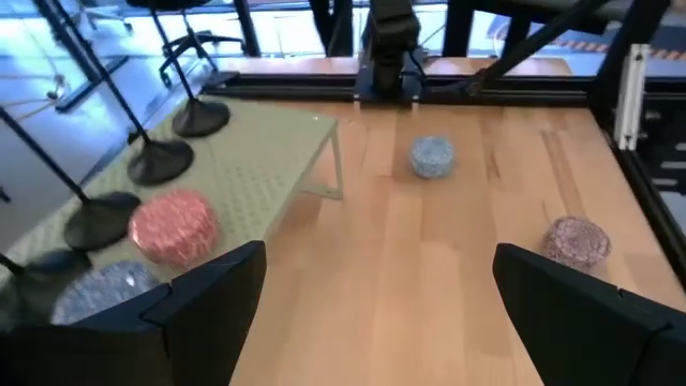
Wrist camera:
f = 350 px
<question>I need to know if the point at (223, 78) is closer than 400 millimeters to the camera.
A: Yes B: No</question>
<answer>B</answer>
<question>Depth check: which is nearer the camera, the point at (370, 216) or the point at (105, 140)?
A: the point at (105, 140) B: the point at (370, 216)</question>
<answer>B</answer>
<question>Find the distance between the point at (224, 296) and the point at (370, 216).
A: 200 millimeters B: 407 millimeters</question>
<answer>B</answer>
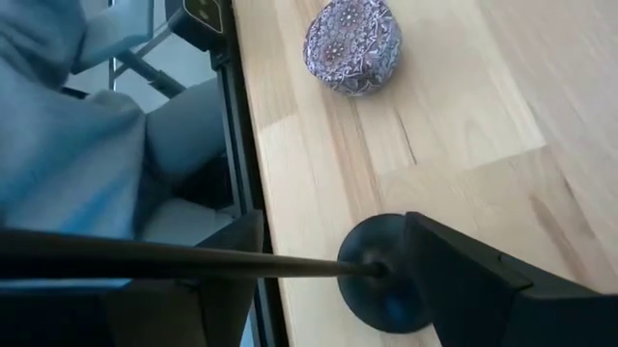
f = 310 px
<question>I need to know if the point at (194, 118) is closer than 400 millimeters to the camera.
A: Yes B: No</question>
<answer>B</answer>
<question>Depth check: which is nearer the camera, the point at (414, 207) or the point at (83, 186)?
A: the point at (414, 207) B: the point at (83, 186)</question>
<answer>A</answer>
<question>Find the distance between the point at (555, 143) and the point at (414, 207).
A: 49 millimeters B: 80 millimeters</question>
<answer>B</answer>
